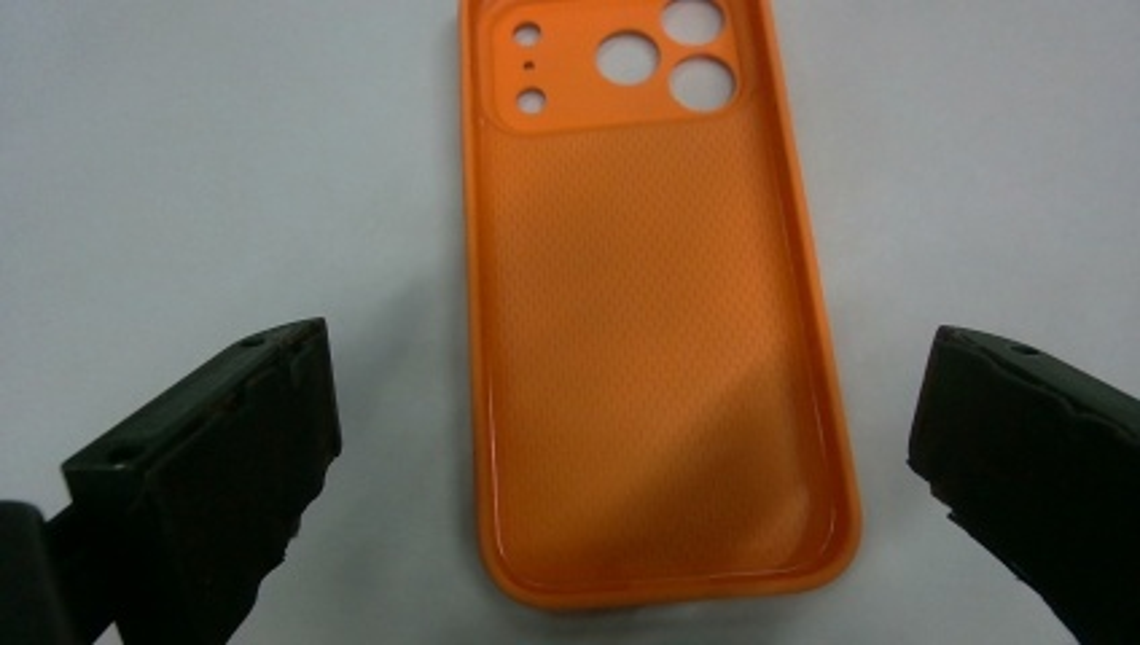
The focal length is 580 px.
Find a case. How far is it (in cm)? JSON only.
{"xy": [646, 334], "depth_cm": 13.2}
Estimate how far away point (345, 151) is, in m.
0.150
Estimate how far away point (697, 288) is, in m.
0.134
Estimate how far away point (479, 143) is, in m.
0.145
